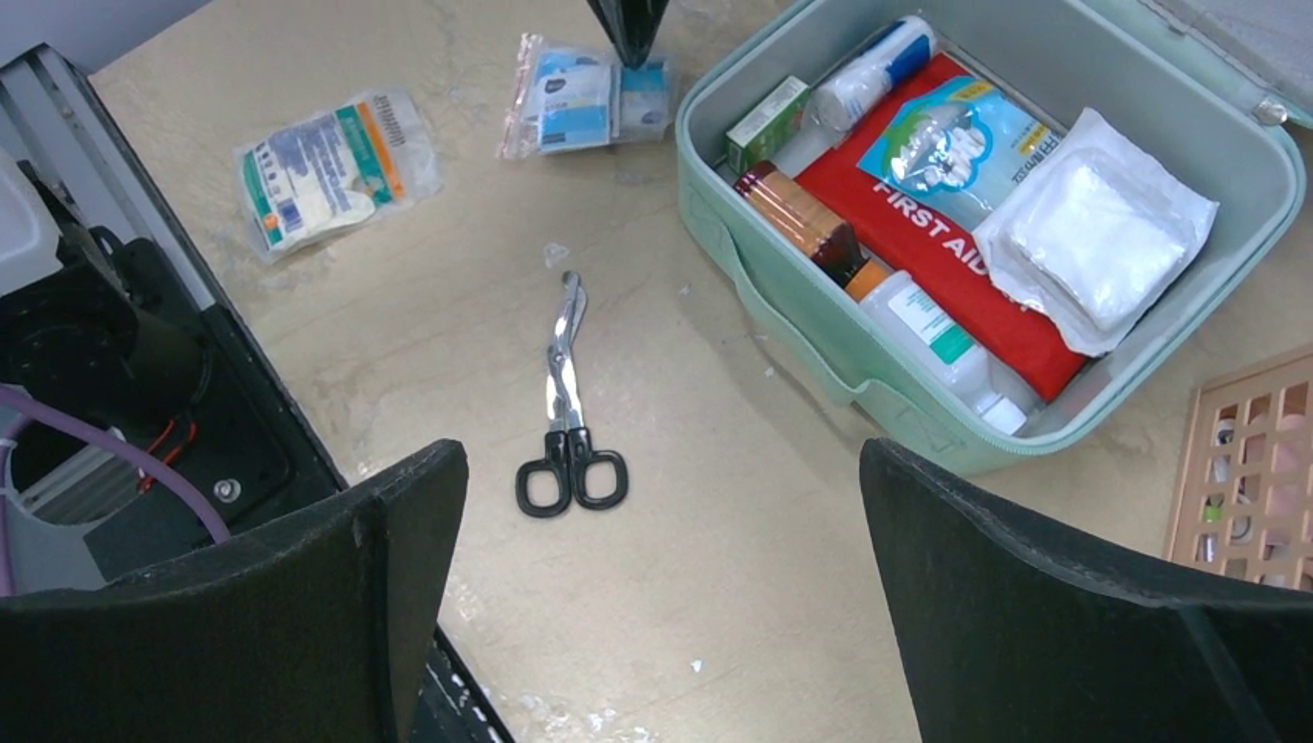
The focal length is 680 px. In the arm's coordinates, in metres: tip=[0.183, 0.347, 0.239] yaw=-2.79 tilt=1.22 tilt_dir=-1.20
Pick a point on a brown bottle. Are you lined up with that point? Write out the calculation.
Brown bottle: at (822, 236)
Going straight down, the gripper lands at: (695, 544)
Gap right in the picture ≈ 0.072 m
Gap up in the picture ≈ 0.153 m
Picture right, in the arm's axes = (cos(yaw), sin(yaw)) = (cos(-2.79), sin(-2.79)) = (-0.939, -0.344)
Picture up, in the arm's axes = (-sin(yaw), cos(yaw)) = (0.344, -0.939)
Move = gap right * picture right + gap up * picture up = 0.072 * (-0.939, -0.344) + 0.153 * (0.344, -0.939) = (-0.015, -0.168) m
Goal = tip + move = (0.183, 0.347) + (-0.015, -0.168) = (0.168, 0.179) m
Length of the move = sqrt((-0.015)^2 + (-0.168)^2) = 0.169 m
Lined up (within 0.02 m)? 0.169 >= 0.02, so no
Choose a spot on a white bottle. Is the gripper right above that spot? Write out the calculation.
White bottle: at (949, 356)
Going straight down, the gripper lands at: (695, 544)
Gap right in the picture ≈ 0.130 m
Gap up in the picture ≈ 0.084 m
Picture right, in the arm's axes = (cos(yaw), sin(yaw)) = (cos(-2.79), sin(-2.79)) = (-0.939, -0.344)
Picture up, in the arm's axes = (-sin(yaw), cos(yaw)) = (0.344, -0.939)
Move = gap right * picture right + gap up * picture up = 0.130 * (-0.939, -0.344) + 0.084 * (0.344, -0.939) = (-0.093, -0.124) m
Goal = tip + move = (0.183, 0.347) + (-0.093, -0.124) = (0.090, 0.223) m
Length of the move = sqrt((-0.093)^2 + (-0.124)^2) = 0.155 m
Lined up (within 0.02 m)? 0.155 >= 0.02, so no
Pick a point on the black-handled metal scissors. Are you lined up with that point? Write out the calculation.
Black-handled metal scissors: at (572, 455)
Going straight down, the gripper lands at: (695, 544)
Gap right in the picture ≈ -0.069 m
Gap up in the picture ≈ 0.049 m
Picture right, in the arm's axes = (cos(yaw), sin(yaw)) = (cos(-2.79), sin(-2.79)) = (-0.939, -0.344)
Picture up, in the arm's axes = (-sin(yaw), cos(yaw)) = (0.344, -0.939)
Move = gap right * picture right + gap up * picture up = -0.069 * (-0.939, -0.344) + 0.049 * (0.344, -0.939) = (0.082, -0.022) m
Goal = tip + move = (0.183, 0.347) + (0.082, -0.022) = (0.265, 0.325) m
Length of the move = sqrt(0.082^2 + (-0.022)^2) = 0.085 m
Lined up (within 0.02 m)? 0.085 >= 0.02, so no
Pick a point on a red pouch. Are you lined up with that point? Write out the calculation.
Red pouch: at (909, 232)
Going straight down, the gripper lands at: (695, 544)
Gap right in the picture ≈ 0.127 m
Gap up in the picture ≈ 0.171 m
Picture right, in the arm's axes = (cos(yaw), sin(yaw)) = (cos(-2.79), sin(-2.79)) = (-0.939, -0.344)
Picture up, in the arm's axes = (-sin(yaw), cos(yaw)) = (0.344, -0.939)
Move = gap right * picture right + gap up * picture up = 0.127 * (-0.939, -0.344) + 0.171 * (0.344, -0.939) = (-0.060, -0.204) m
Goal = tip + move = (0.183, 0.347) + (-0.060, -0.204) = (0.123, 0.143) m
Length of the move = sqrt((-0.060)^2 + (-0.204)^2) = 0.213 m
Lined up (within 0.02 m)? 0.213 >= 0.02, so no
